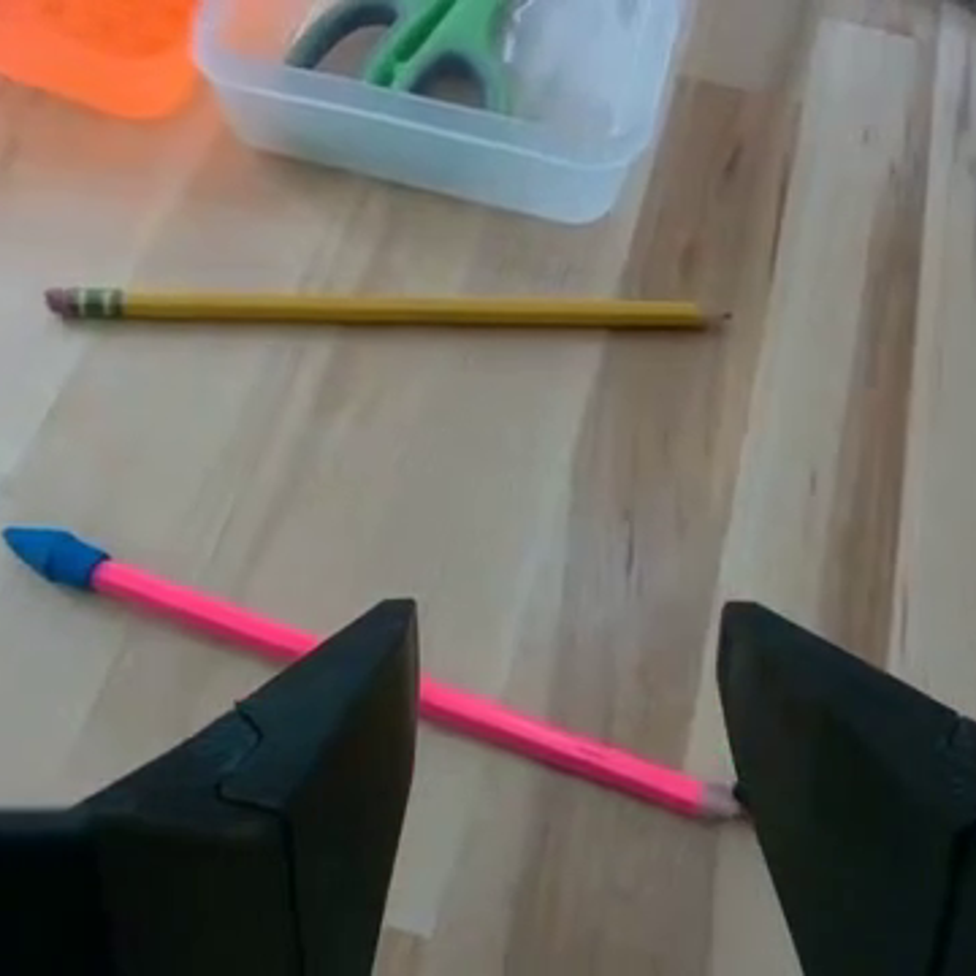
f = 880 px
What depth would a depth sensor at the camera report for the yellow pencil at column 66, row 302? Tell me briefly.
24.0 cm or so.
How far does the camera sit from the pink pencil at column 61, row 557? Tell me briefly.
It's 20.2 cm away.
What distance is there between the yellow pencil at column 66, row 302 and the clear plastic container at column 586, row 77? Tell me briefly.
The distance is about 18.0 cm.
